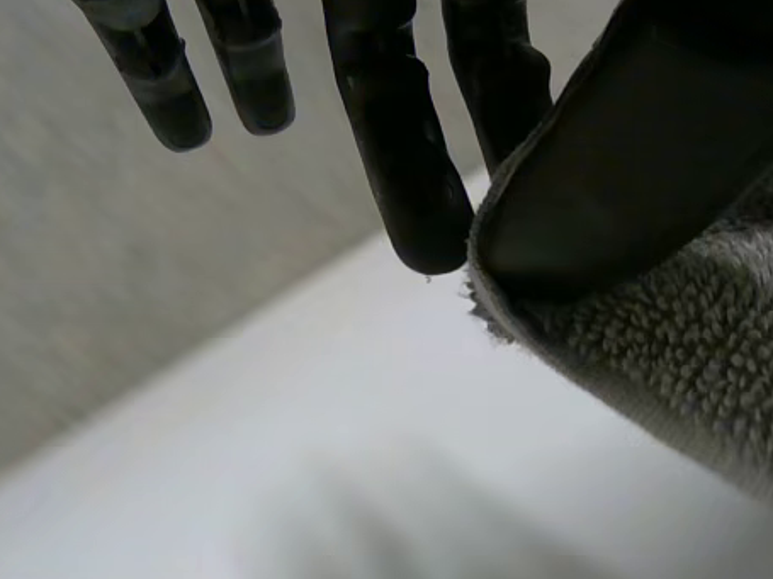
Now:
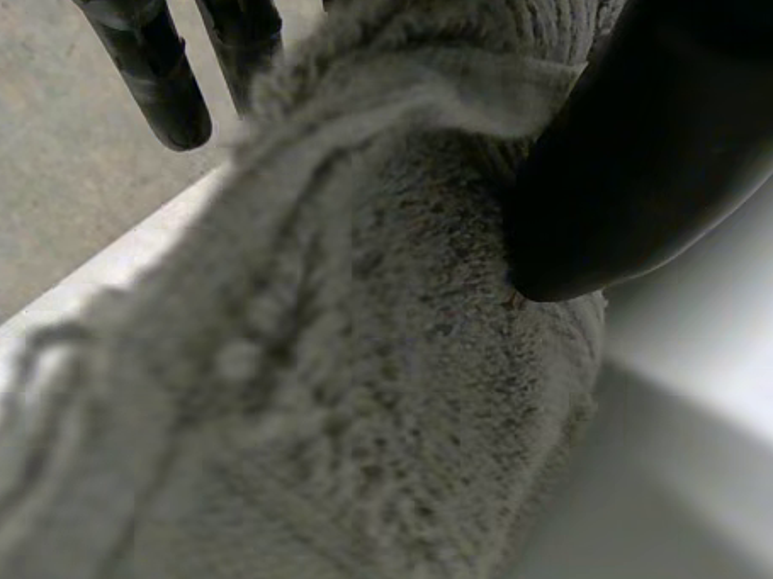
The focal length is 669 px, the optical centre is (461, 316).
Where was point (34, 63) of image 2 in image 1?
[3, 236]
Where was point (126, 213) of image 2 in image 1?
[87, 401]
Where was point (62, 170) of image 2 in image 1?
[17, 354]
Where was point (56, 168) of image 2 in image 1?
[11, 352]
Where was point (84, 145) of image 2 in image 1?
[48, 325]
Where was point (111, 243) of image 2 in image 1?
[64, 437]
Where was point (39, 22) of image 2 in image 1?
[17, 194]
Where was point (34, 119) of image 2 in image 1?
out of view
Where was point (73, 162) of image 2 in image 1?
[33, 344]
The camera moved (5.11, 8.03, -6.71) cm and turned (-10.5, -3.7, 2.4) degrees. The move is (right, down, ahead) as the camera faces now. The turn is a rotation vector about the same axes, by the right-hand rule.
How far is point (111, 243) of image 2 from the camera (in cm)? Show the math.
Same point in image 1: (64, 437)
Lens distortion: small
With the camera's turn undone = (64, 437) rotated by (10.5, 3.7, -2.4) degrees = (129, 326)
Parallax in y = 326 - 243 = 83 px
Pixels from centre = 326 - 316 = 10 px
Depth = (focal length · move down - pixels from centre · move ahead) / parallax = (669 · 8.03 - 10 · (-6.71)) / 83 = (5372.07 - (-67.1)) / 83 = 5439.17 / 83 = 65.5 cm
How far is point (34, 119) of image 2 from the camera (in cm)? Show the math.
Same point in image 1: out of view, so can't triangulate
Estimated depth ≈ 58.7 cm
